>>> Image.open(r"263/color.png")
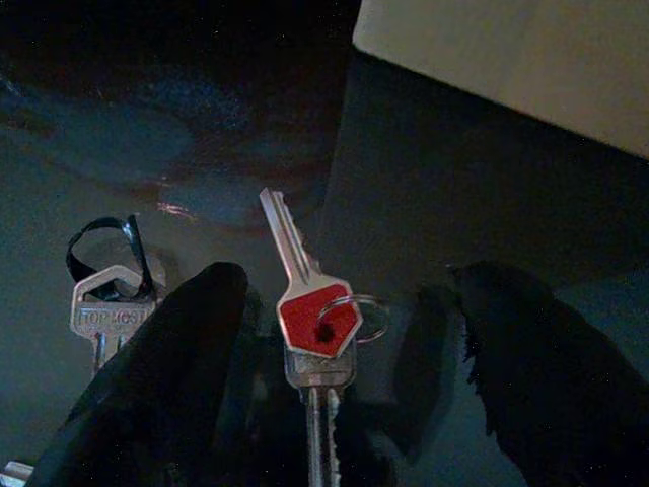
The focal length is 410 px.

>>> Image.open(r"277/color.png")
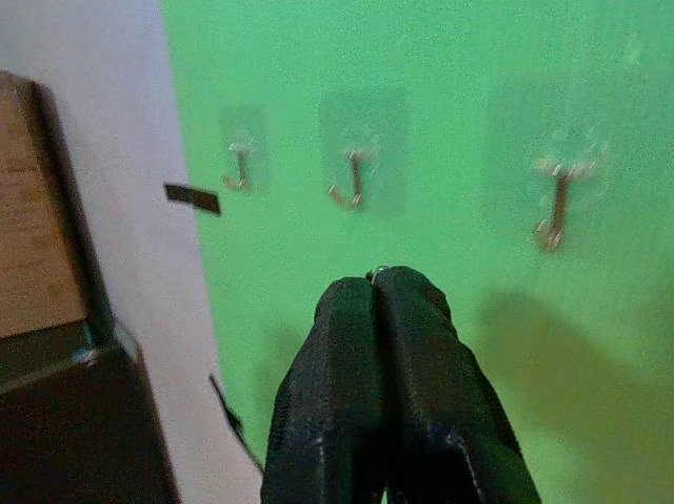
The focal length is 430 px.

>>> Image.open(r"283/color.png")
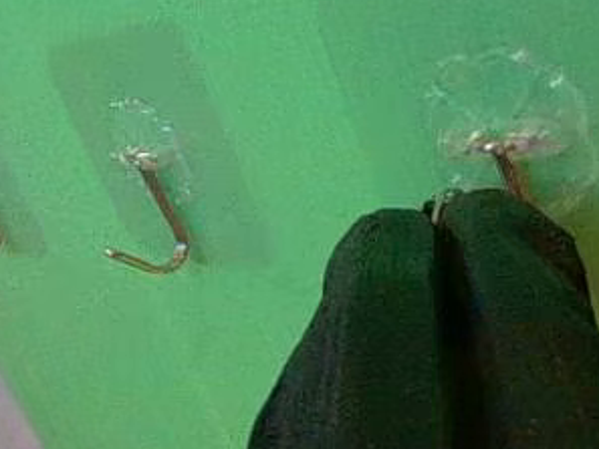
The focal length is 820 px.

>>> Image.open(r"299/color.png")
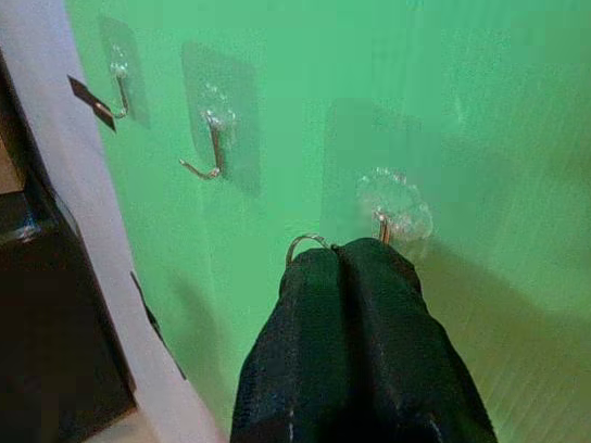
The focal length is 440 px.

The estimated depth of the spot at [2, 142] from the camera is 0.690 m.
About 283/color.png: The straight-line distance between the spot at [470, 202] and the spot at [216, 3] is 0.062 m.
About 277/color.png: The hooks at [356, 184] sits 0.203 m from the camera.
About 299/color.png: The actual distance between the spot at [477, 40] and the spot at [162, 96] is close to 0.156 m.
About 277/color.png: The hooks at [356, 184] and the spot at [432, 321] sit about 0.137 m from each other.
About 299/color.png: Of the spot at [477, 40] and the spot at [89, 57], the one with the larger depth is the spot at [89, 57].
